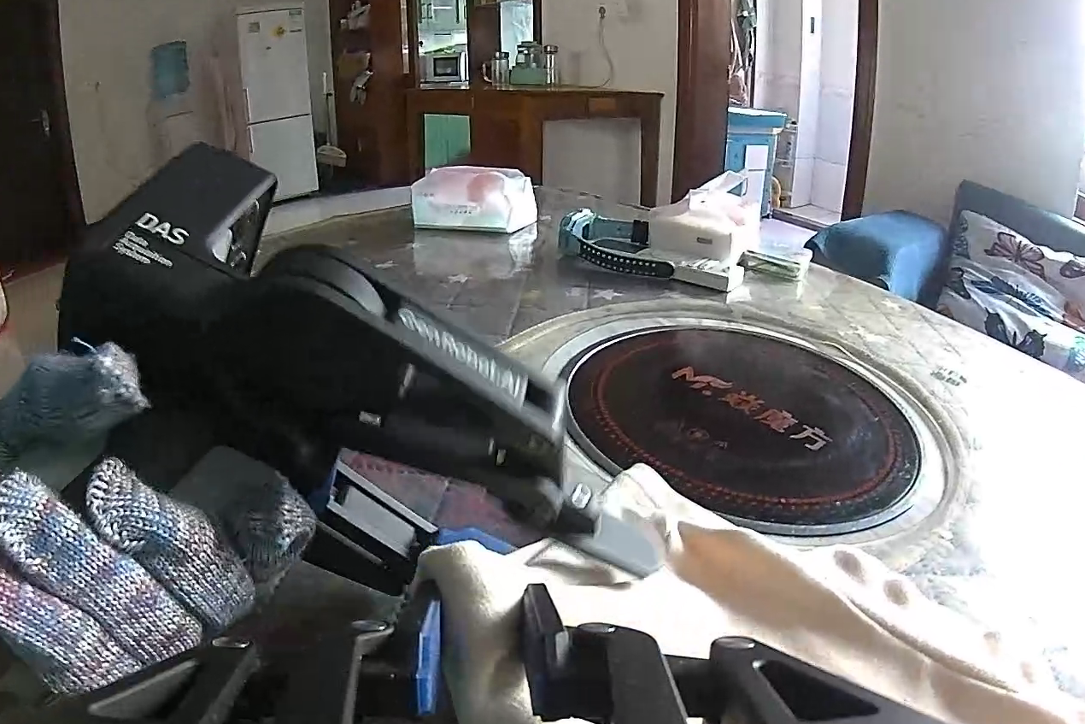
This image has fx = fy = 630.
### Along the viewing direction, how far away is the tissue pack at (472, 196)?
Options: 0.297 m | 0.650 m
0.650 m

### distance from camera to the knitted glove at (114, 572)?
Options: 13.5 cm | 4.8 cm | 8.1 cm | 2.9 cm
13.5 cm

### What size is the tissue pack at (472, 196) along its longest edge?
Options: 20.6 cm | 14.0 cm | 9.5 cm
14.0 cm

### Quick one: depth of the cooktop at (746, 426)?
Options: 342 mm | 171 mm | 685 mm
342 mm

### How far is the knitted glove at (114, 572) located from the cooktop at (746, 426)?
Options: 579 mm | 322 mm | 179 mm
322 mm

